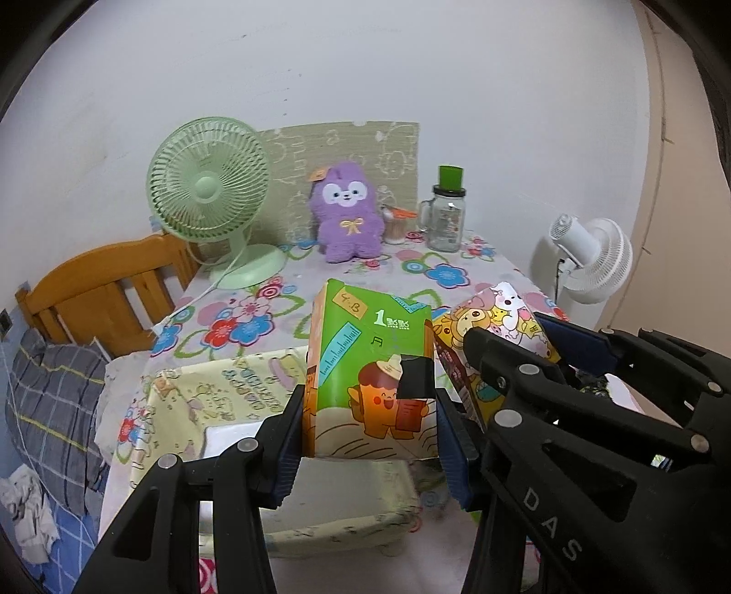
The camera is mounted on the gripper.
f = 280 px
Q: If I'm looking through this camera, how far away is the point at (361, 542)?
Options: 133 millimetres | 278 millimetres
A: 133 millimetres
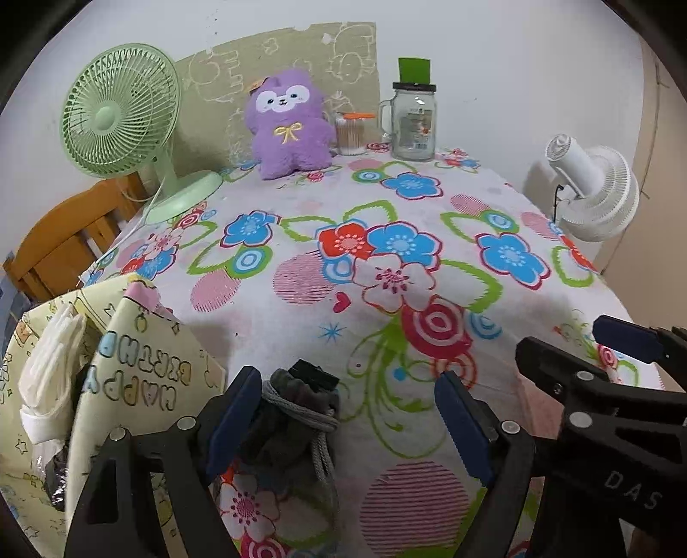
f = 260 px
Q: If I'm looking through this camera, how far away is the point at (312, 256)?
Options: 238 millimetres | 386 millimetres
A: 238 millimetres
